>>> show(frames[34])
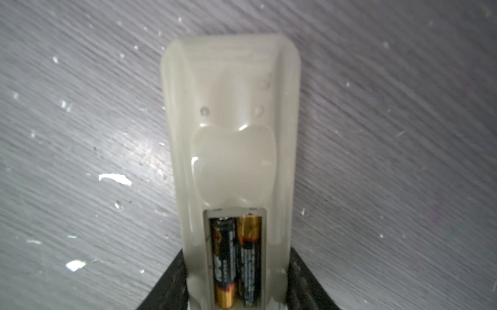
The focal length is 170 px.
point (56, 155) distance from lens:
8.5 centimetres.
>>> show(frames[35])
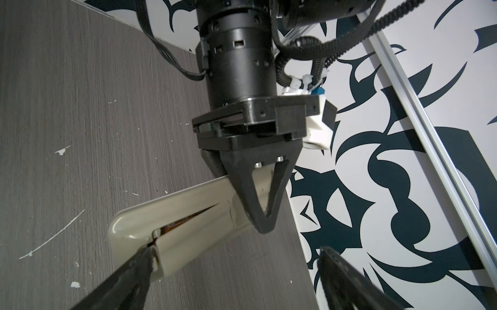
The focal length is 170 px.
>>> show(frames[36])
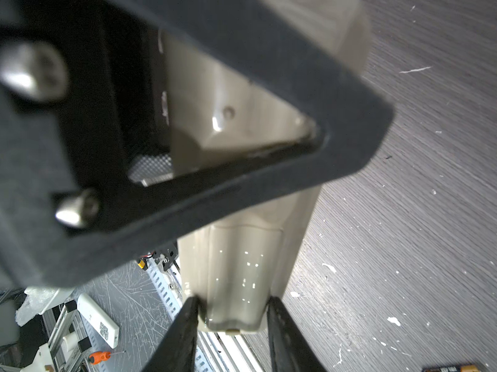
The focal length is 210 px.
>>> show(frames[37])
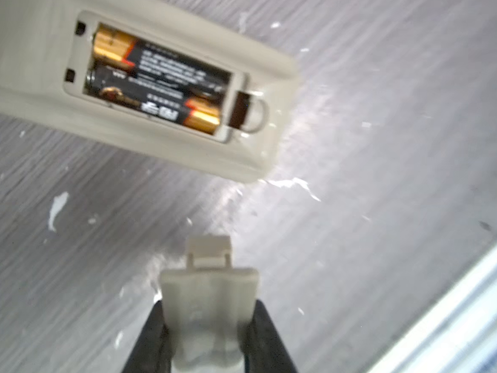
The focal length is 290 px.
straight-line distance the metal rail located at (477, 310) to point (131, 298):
20.0 centimetres.
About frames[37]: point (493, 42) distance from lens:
15.2 centimetres.
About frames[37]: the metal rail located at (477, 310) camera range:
20.0 centimetres.
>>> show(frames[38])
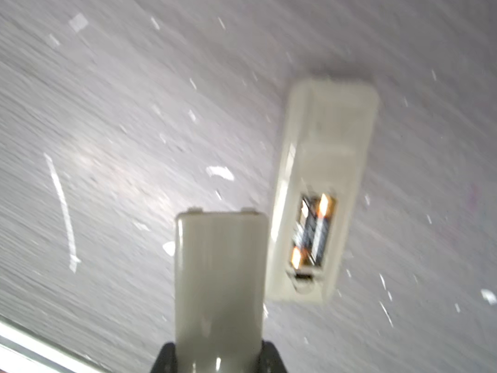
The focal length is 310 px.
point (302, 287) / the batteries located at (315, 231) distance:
3.6 centimetres.
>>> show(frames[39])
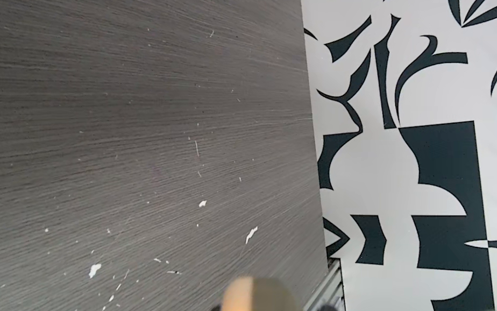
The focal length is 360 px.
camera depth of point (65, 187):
27.1 centimetres.
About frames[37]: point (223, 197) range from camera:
12.8 centimetres.
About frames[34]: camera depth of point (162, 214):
9.2 centimetres.
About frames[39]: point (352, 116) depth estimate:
74.6 centimetres.
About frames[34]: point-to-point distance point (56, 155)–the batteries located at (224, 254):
9.2 centimetres.
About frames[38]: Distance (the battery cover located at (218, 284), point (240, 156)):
12.0 centimetres.
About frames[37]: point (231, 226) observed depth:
13.4 centimetres.
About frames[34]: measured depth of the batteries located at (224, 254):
7.1 centimetres.
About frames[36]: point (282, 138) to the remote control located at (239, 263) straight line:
4.5 centimetres.
